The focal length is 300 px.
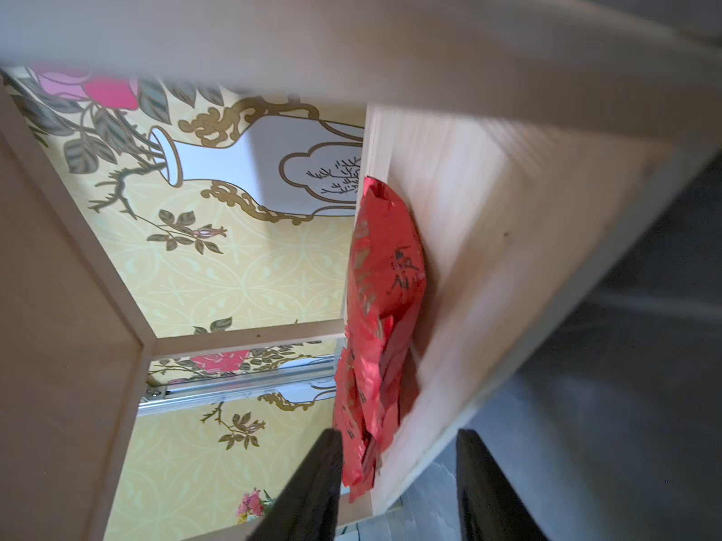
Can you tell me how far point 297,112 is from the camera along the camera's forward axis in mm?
325

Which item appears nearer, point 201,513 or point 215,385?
point 201,513

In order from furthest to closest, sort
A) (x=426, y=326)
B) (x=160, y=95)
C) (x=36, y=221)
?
(x=160, y=95), (x=36, y=221), (x=426, y=326)

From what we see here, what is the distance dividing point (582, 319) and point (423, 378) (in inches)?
3.02

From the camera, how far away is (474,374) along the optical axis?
0.10m

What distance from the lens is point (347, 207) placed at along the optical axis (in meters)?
0.43

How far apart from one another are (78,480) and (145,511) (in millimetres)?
537

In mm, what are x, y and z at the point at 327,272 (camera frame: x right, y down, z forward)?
(-53, 3, 523)

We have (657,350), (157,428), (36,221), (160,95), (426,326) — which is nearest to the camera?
(657,350)

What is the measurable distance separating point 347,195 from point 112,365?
284 mm

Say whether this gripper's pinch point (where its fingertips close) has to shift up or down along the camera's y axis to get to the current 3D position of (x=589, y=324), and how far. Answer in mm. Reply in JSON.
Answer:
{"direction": "up", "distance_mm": 37}

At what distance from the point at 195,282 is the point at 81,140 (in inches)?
8.56

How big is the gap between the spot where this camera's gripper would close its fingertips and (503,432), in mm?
55

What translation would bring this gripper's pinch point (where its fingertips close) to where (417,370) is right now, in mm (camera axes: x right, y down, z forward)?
(17, -5, 53)

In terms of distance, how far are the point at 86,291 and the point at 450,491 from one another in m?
0.27

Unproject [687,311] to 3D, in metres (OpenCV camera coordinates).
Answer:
(0.069, 0.008, 0.057)

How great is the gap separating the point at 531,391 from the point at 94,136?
0.42 meters

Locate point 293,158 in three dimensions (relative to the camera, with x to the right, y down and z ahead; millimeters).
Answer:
(-76, -121, 362)

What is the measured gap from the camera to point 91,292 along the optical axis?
240 mm

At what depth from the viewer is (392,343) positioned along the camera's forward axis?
0.367ft

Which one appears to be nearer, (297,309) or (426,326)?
(426,326)

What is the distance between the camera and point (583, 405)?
8.2cm

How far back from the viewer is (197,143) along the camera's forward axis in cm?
33.8

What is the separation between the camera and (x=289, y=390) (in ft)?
2.51

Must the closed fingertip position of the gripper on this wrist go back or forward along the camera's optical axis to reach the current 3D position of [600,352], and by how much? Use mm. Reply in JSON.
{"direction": "back", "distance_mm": 18}

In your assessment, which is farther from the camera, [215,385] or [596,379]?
[215,385]

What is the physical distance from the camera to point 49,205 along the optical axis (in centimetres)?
20.6
